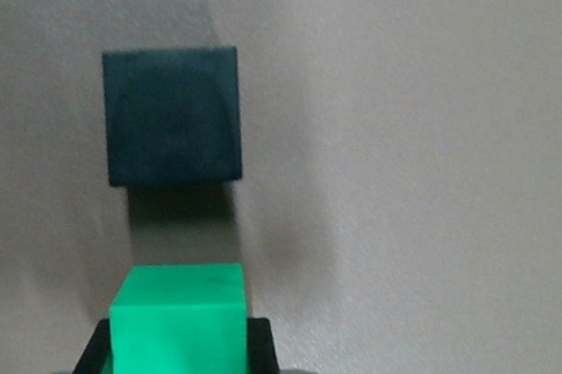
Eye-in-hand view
Query: hey, quick one: which side does the black cube at pixel <170, 97> need to scoot toward to be centred horizontally in the picture?
Result: right
Query: Is the black cube at pixel <170, 97> narrow enough for a 1cm grip? (Y/N)
Result: N
Query: To get the green cube at pixel <177, 316> to the black cube at pixel <170, 97>, which way does it have to go in the frame: down or up?
Result: up
